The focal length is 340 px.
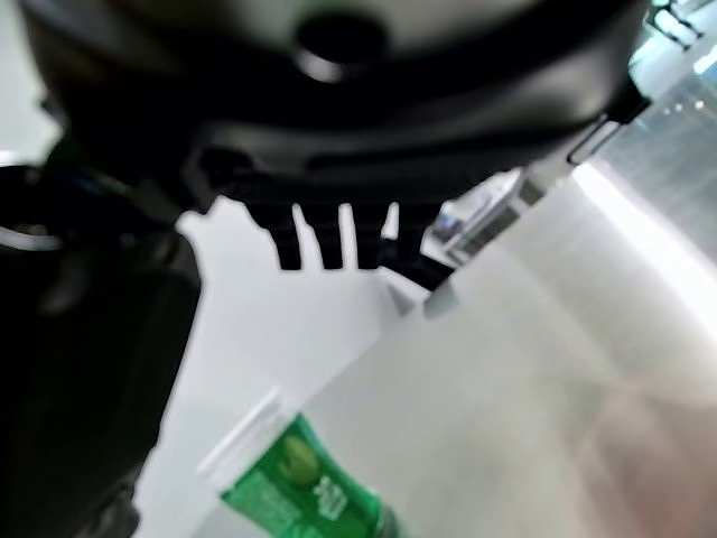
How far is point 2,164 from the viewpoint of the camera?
0.054m

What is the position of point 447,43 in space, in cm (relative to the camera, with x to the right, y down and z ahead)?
(1.1, -2.8, 4.1)

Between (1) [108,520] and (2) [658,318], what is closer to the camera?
(1) [108,520]

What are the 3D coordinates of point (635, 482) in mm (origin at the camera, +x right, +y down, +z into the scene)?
(82, 59, 99)

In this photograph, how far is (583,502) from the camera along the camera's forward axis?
10.5 centimetres

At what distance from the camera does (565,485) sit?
0.112m

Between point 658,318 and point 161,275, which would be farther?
point 658,318

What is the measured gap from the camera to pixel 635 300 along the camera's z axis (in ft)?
0.538

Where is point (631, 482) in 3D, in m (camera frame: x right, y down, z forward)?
(0.081, 0.060, 0.100)

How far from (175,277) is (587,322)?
0.607ft

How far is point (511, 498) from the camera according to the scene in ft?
0.400

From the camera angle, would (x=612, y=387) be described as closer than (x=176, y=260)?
No

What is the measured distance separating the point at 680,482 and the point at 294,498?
0.136 meters

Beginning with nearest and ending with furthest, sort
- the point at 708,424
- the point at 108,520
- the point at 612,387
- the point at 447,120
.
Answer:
the point at 447,120 < the point at 108,520 < the point at 708,424 < the point at 612,387

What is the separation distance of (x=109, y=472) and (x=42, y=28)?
0.069 m

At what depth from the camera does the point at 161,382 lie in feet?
0.201

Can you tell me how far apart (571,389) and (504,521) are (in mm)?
60

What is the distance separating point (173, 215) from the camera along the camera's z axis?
0.209 ft

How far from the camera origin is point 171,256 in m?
0.061

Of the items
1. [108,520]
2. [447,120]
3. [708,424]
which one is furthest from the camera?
[708,424]

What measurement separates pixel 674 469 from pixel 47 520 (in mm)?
150

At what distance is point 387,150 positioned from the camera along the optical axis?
0.051 meters

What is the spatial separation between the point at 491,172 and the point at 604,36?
2.2cm
